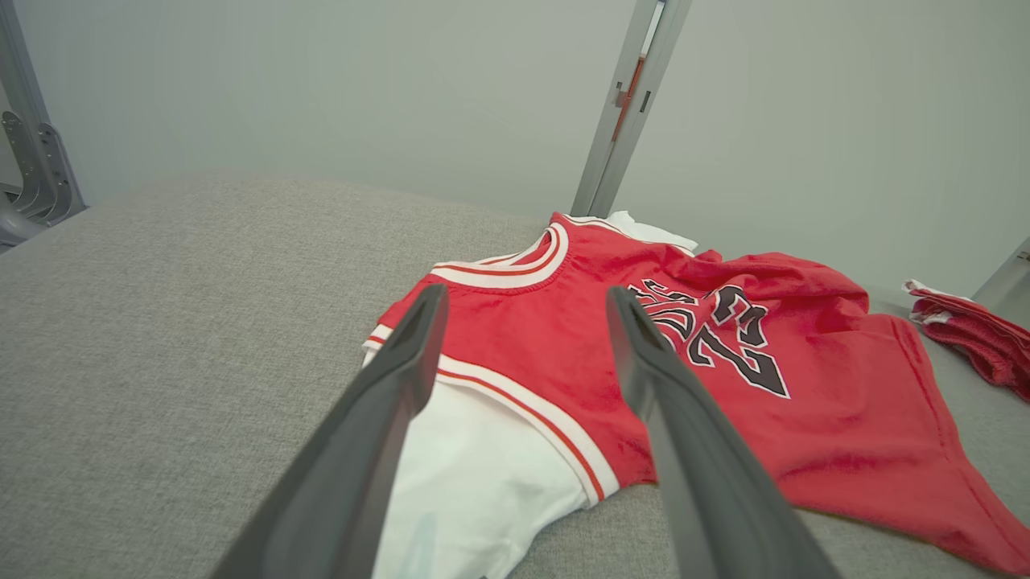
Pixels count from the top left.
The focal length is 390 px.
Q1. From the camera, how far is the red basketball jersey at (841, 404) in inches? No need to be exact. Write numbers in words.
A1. Ten inches.

